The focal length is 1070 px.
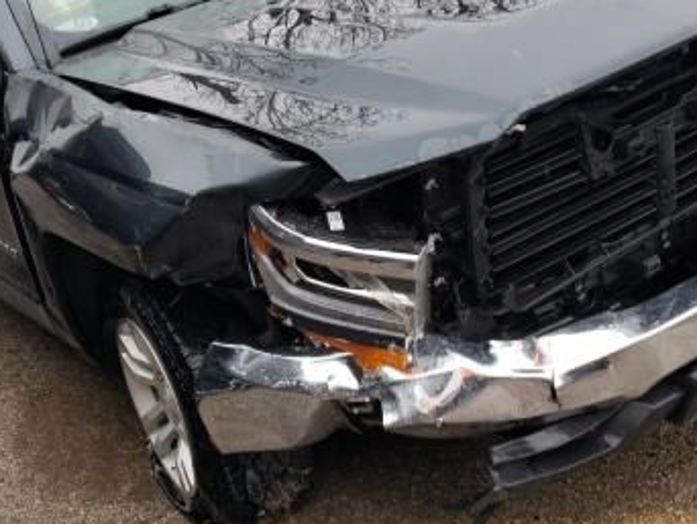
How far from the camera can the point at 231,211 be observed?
2215 millimetres

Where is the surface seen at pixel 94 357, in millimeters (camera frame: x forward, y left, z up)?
(3238, 766, -288)

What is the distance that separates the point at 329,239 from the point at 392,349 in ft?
0.87

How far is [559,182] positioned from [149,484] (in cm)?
166

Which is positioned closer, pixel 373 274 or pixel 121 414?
pixel 373 274

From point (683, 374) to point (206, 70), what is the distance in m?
1.31

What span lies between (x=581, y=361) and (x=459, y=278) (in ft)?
0.99

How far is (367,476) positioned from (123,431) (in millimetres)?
957

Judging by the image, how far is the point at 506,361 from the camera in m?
2.20

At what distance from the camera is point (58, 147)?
2.68 meters

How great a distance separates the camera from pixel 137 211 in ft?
7.75

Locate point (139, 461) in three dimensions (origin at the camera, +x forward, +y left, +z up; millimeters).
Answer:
(3425, 661, -629)

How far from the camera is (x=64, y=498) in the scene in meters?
3.33

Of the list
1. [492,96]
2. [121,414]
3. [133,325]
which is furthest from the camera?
[121,414]

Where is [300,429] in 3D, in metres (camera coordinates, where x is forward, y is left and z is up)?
(2.35, 0.10, -0.36)

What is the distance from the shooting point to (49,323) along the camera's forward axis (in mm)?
3319

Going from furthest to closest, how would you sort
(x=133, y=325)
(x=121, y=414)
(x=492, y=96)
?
(x=121, y=414)
(x=133, y=325)
(x=492, y=96)

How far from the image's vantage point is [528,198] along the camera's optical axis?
7.58ft

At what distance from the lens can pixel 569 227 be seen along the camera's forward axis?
239 cm

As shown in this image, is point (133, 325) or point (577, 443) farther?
point (133, 325)

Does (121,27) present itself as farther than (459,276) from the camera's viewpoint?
Yes

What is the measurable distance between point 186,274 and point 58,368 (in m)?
1.96

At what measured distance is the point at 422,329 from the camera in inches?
87.6
